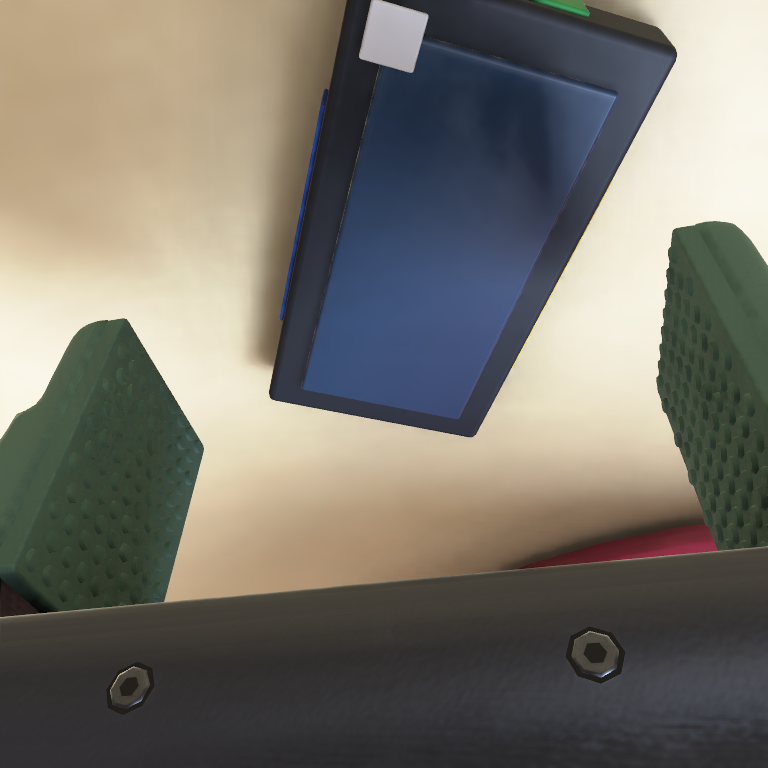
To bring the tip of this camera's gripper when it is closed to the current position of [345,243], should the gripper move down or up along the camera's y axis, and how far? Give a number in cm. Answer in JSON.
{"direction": "up", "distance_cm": 2.5}

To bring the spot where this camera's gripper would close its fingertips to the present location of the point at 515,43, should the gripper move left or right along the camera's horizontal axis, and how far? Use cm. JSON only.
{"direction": "right", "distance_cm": 2.0}

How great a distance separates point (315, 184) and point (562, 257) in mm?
57

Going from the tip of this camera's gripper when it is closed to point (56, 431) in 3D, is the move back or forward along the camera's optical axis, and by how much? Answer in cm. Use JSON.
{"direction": "back", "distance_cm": 2.5}

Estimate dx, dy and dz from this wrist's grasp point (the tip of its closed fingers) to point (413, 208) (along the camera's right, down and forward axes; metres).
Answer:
(0.003, -0.031, 0.012)

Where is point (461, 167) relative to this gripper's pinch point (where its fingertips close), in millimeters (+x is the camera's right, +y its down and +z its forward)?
(12, -37, 5)

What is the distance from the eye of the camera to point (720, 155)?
0.150m

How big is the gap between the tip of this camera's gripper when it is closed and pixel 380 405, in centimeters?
5.8

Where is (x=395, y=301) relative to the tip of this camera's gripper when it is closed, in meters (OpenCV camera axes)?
(-0.001, -0.013, 0.029)

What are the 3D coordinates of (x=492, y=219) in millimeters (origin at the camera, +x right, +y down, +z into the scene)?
(23, -35, 145)

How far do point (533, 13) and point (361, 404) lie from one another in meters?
0.103

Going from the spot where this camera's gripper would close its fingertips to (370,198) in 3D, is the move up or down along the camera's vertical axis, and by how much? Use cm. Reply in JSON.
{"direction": "up", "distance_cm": 3.2}

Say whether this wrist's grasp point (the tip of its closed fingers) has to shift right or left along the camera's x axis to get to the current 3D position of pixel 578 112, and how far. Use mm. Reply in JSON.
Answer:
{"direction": "right", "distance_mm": 33}

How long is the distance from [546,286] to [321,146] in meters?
0.060

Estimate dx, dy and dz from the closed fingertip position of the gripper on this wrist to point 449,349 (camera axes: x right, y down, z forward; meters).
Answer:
(0.013, -0.003, 0.039)

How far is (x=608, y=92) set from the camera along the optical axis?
0.126m

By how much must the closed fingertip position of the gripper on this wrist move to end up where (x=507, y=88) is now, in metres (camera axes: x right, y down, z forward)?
(0.019, -0.048, -0.006)

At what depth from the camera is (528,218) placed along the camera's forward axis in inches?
5.68

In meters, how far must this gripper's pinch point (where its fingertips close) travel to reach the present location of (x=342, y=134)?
0.045

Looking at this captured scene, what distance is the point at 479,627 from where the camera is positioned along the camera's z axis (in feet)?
0.206
